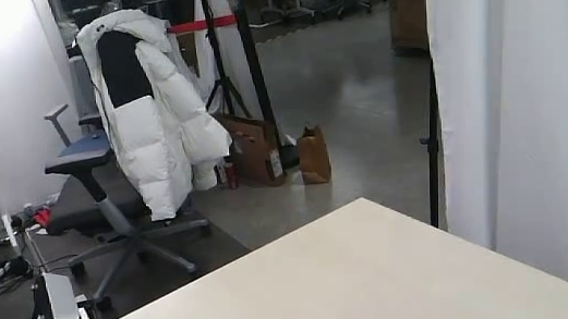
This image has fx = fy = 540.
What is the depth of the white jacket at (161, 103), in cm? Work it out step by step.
Physical span ≈ 39.2 cm
Edge pixels: (107, 134), (196, 84)
Span in pixels = sqrt((196 - 107)^2 + (134 - 84)^2) = 102 px
Distance = focal length * physical span / span in pixels = 540 * 39.2 / 102 = 207.5 cm
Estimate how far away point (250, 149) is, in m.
2.98
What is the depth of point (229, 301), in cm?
91.6
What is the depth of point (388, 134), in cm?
327.2
